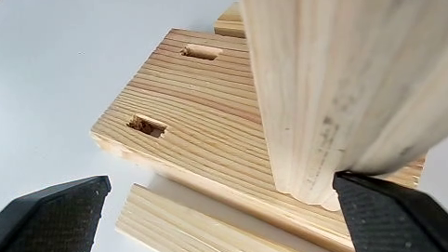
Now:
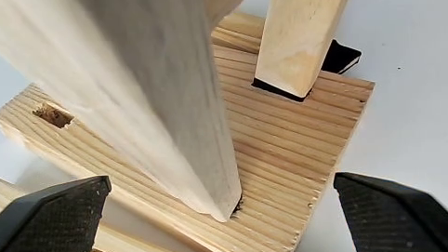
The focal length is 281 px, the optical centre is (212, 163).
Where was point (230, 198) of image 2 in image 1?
hidden
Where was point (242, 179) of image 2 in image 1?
hidden
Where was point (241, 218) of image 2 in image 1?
hidden
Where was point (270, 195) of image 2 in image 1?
hidden
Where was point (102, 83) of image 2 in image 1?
moved
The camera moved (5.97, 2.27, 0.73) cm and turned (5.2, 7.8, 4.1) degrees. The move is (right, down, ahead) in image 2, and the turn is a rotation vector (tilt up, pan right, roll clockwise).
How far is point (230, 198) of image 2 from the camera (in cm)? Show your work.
Match in image 1: hidden, so can't triangulate
Depth by eye ≈ 12.3 cm
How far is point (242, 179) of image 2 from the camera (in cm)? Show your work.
Match in image 1: hidden, so can't triangulate
Depth by eye ≈ 14.4 cm
